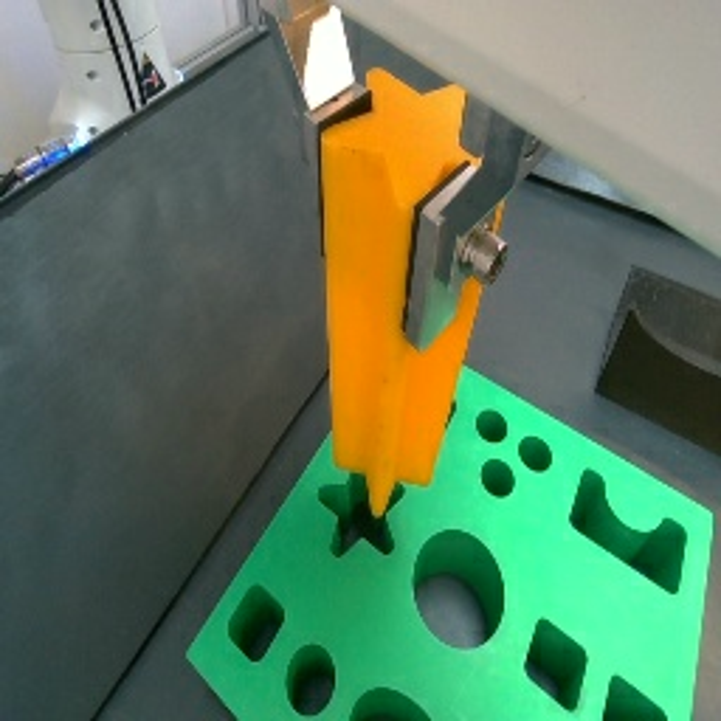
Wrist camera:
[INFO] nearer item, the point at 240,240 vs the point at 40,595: the point at 40,595
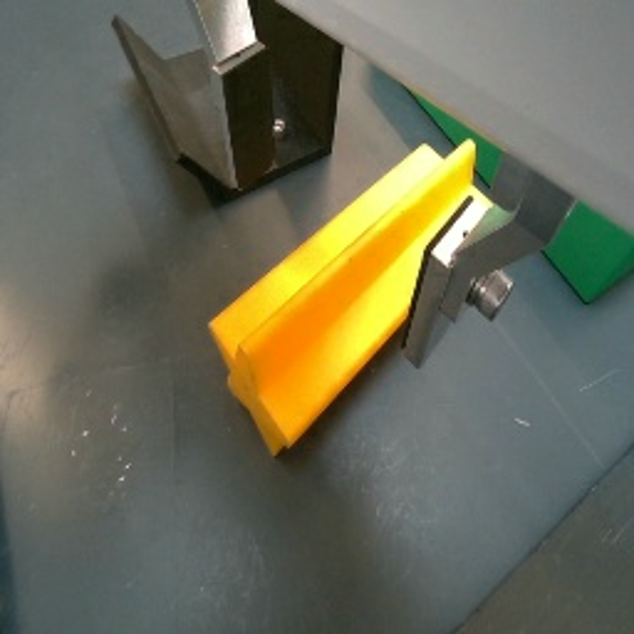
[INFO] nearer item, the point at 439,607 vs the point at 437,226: the point at 439,607
